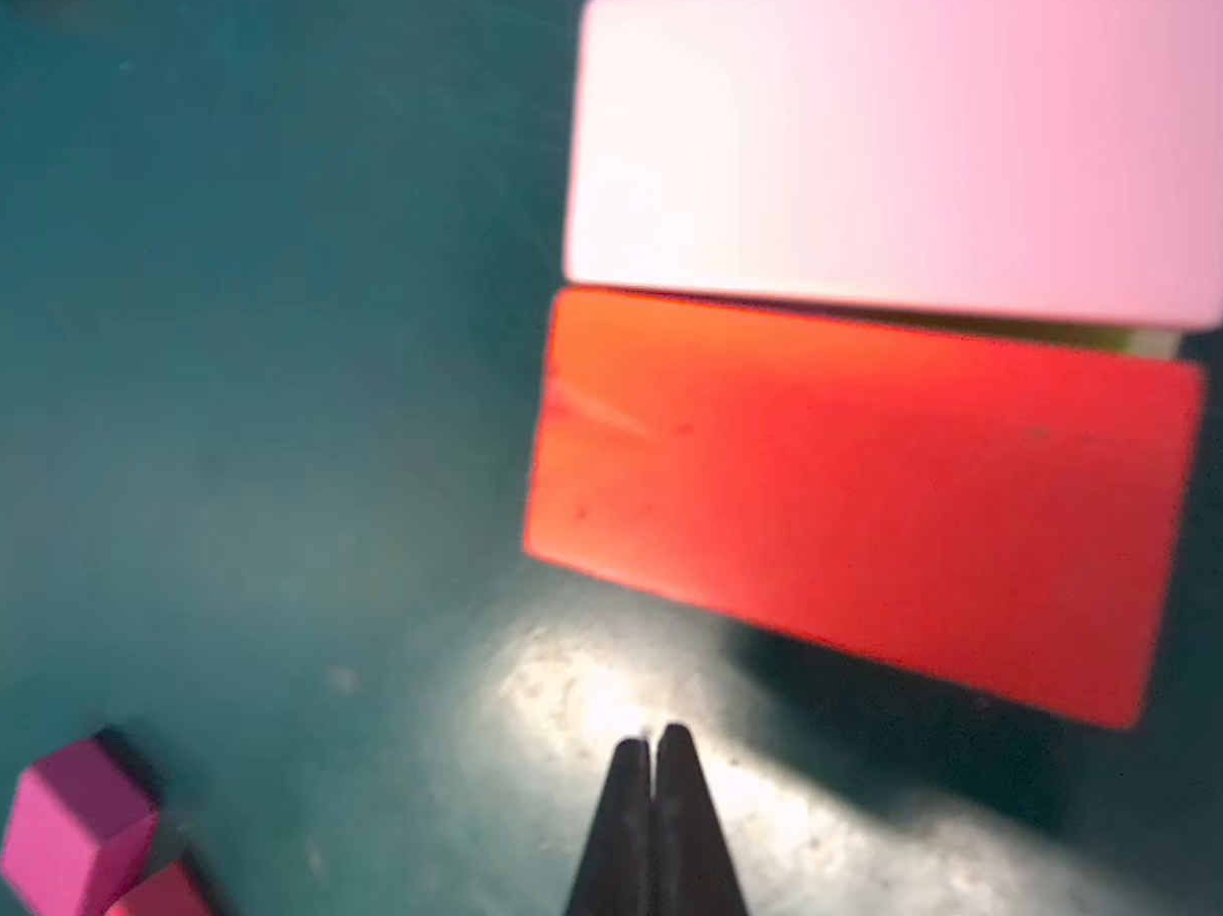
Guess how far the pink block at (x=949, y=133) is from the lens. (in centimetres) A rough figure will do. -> 6 cm
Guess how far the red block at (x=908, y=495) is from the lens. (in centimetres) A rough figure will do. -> 6 cm
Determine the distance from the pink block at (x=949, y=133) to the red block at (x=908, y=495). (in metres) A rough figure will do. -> 0.03 m
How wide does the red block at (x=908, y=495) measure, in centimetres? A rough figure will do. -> 3 cm
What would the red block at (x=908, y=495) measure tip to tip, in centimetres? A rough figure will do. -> 6 cm
